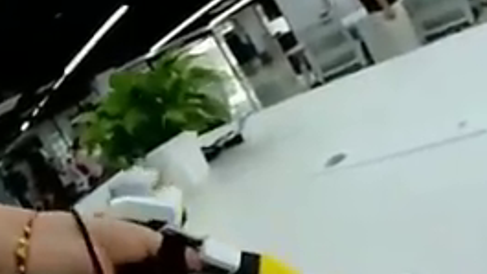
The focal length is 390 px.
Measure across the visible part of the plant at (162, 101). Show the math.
Physical size ≈ 37.9 cm
Edges: (81, 138), (220, 75)
Size in the image = √((220 − 81)² + (138 − 75)²) = 153 px
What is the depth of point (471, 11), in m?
2.542
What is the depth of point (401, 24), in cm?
255.0
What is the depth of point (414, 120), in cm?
56.5
